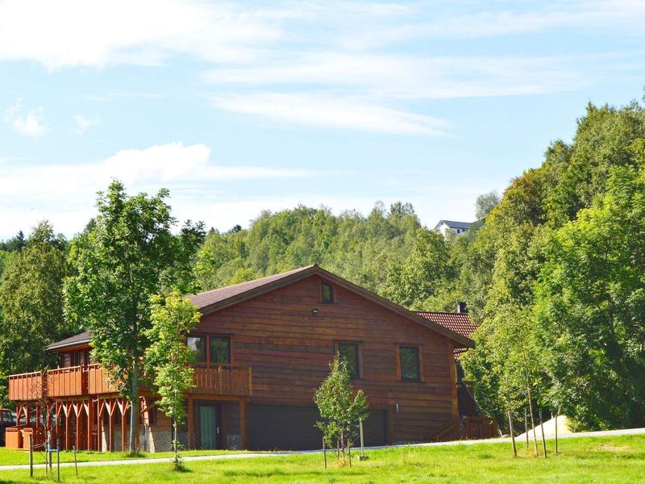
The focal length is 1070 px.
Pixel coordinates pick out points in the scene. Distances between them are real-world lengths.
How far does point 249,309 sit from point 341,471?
16.1m

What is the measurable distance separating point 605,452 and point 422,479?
6912 mm

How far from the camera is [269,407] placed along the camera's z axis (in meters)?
43.9

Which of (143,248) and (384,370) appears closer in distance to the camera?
(143,248)

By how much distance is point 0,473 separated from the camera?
29.4 meters

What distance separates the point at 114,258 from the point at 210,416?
8.14 meters

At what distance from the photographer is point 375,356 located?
46.1 m

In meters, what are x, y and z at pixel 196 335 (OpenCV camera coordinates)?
(-4.98, 3.67, 42.31)

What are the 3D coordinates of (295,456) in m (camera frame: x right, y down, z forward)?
(-0.82, 6.52, 32.66)

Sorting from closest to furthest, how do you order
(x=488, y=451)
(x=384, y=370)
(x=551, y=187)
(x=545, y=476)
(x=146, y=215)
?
(x=545, y=476) < (x=488, y=451) < (x=146, y=215) < (x=384, y=370) < (x=551, y=187)

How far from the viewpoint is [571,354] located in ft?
137

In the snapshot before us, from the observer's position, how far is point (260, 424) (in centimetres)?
4356

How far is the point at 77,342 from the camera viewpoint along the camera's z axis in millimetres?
47500

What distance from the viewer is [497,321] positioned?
5209cm

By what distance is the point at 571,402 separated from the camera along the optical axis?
41.8 meters

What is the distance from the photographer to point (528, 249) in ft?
203

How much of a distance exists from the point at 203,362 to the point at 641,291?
17176 mm

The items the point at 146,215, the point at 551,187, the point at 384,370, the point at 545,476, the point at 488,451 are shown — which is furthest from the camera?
the point at 551,187

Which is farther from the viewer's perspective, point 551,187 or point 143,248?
point 551,187

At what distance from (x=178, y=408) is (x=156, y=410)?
1018 centimetres

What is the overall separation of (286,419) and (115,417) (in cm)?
790

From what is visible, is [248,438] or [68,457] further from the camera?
[248,438]

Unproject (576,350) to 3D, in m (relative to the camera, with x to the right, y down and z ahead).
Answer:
(9.87, 4.21, 41.62)
